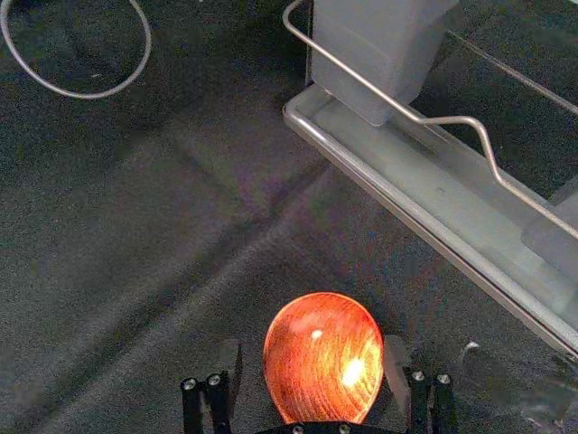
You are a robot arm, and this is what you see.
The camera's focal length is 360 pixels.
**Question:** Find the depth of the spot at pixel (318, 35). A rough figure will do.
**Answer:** 19 centimeters

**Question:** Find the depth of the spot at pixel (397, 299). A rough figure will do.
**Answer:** 21 centimeters

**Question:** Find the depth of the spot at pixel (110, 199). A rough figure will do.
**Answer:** 25 centimeters

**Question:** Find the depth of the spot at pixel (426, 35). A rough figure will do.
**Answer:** 17 centimeters

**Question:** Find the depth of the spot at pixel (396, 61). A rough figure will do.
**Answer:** 17 centimeters

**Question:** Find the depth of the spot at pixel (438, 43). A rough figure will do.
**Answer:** 18 centimeters

